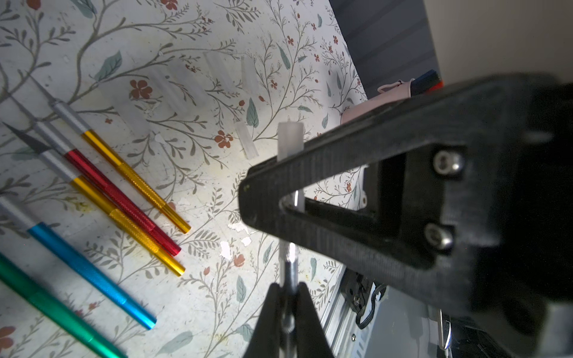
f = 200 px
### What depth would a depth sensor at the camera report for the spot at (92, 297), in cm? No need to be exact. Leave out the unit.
13

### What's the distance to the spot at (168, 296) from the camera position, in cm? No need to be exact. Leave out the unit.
16

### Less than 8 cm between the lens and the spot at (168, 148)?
Nope.

